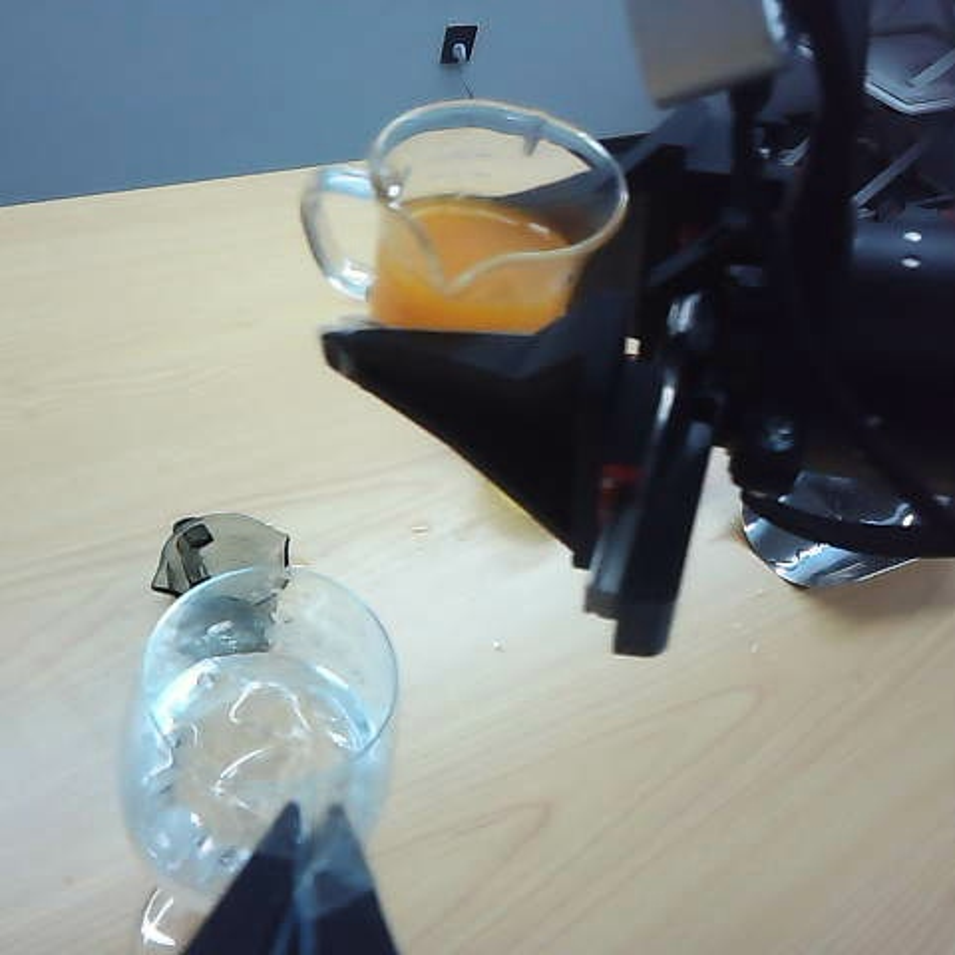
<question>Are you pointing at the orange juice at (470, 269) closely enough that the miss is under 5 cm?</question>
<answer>Yes.</answer>
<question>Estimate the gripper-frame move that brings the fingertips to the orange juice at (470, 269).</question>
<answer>Right by 2.5 cm, up by 2.2 cm, forward by 13.8 cm.</answer>
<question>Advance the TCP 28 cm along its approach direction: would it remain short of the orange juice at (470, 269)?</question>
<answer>No.</answer>
